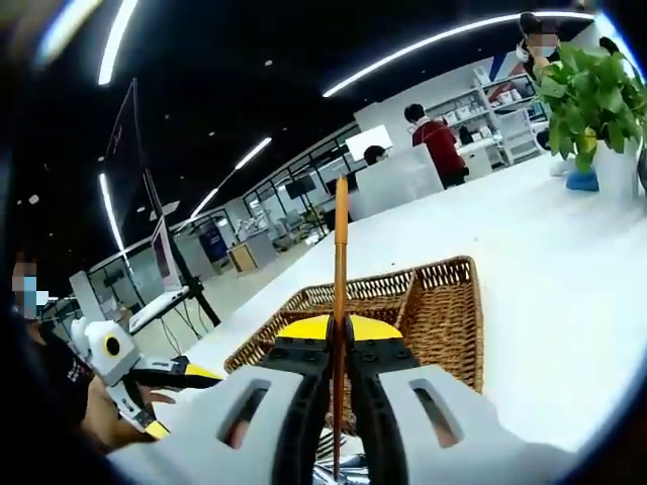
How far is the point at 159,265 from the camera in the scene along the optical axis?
656 millimetres

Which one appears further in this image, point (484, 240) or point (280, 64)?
point (280, 64)

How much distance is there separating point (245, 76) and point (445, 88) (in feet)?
13.513

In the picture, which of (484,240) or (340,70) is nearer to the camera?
(484,240)

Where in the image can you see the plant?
[591,91]

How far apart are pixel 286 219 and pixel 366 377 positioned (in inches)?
212.34

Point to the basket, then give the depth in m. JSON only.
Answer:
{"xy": [445, 314], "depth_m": 0.247}

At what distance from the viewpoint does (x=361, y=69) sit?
318.5 cm

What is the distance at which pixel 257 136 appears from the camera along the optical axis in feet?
13.673

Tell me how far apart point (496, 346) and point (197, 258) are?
6623 mm

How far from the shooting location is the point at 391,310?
0.876 ft

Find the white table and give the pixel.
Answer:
[546, 263]

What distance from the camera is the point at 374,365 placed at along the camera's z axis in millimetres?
67

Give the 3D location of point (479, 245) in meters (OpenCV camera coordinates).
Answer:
(0.295, 0.035, 0.364)

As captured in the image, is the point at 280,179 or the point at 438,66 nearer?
the point at 438,66

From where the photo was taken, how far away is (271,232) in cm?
536.2

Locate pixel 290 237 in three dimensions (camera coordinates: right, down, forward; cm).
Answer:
(-107.1, 25.4, 524.0)

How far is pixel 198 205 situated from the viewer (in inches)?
204.46

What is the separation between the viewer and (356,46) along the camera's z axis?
8.214ft

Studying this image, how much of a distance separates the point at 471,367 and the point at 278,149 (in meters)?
5.745
